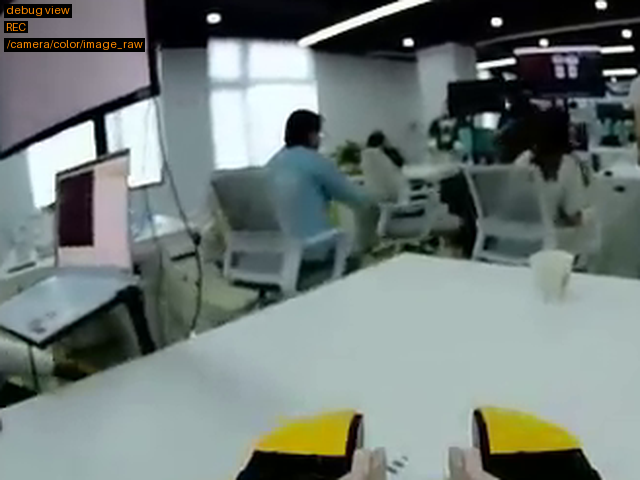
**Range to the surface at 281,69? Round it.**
538 cm

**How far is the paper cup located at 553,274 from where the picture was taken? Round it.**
60 cm

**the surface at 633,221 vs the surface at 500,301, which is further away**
the surface at 633,221

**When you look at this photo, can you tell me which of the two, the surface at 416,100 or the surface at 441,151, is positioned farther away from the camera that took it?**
the surface at 416,100

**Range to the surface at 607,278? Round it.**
65 cm

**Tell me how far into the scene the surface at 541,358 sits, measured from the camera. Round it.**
47 cm

